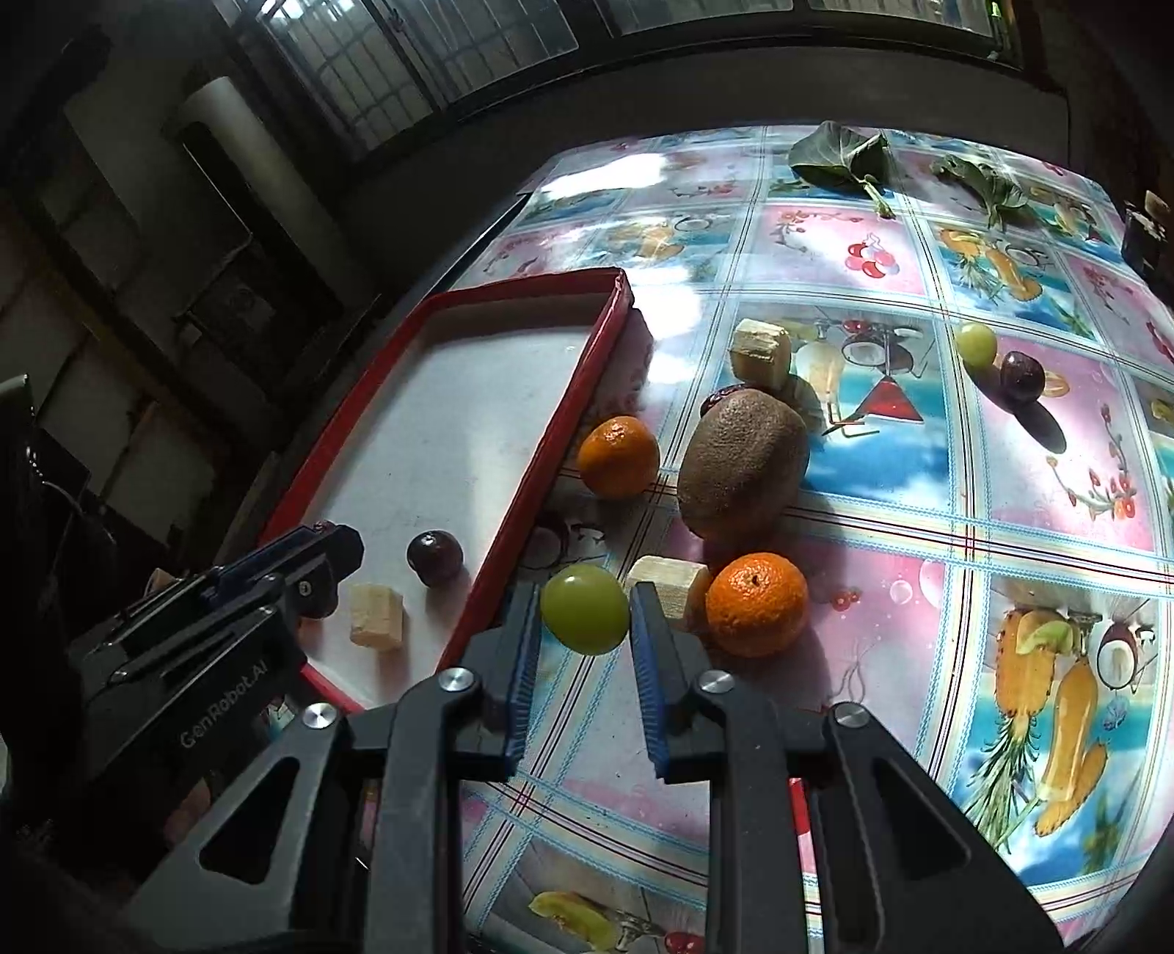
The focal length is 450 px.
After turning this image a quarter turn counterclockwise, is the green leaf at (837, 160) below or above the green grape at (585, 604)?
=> Above
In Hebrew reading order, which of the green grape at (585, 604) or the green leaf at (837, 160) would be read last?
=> The green grape
